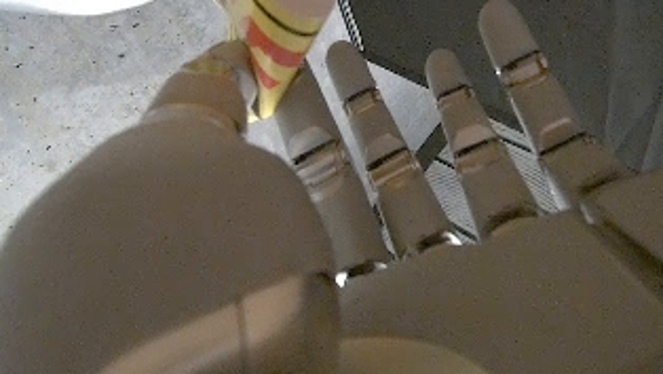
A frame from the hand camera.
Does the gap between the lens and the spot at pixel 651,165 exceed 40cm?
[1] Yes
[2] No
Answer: 1
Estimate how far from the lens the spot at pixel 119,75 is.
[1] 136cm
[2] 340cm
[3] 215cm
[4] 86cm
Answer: 4
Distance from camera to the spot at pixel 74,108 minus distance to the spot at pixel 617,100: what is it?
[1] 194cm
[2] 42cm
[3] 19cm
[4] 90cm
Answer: 3
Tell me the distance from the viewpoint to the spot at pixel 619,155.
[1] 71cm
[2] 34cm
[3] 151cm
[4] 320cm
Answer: 1
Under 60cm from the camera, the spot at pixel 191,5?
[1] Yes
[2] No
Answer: 2
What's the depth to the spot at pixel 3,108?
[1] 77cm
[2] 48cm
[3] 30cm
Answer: 1
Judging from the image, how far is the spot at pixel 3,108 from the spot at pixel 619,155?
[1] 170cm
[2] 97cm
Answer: 2
